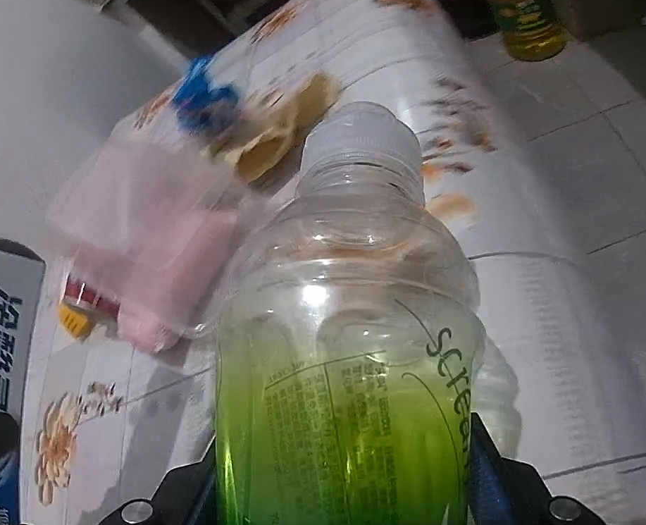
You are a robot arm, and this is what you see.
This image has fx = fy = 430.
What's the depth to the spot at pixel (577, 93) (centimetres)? 77.2cm.
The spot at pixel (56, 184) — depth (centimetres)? 66.0cm.
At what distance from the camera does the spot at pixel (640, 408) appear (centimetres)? 14.4cm.
